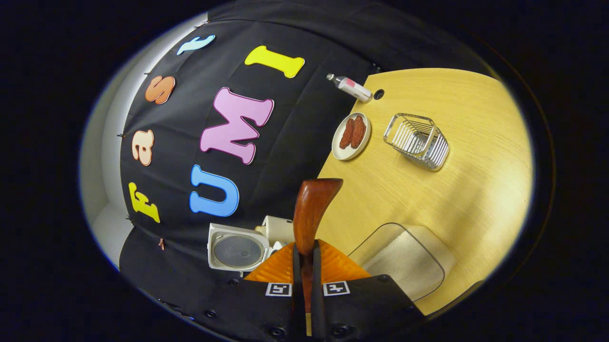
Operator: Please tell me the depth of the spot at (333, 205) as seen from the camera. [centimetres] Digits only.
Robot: 52.9
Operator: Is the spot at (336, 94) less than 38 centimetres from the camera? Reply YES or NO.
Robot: NO
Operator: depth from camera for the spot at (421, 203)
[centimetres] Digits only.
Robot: 22.8
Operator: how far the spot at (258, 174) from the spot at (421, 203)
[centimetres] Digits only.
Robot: 71.2
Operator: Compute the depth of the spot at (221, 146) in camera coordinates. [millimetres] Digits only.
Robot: 659
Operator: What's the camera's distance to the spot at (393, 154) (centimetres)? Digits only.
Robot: 34.0
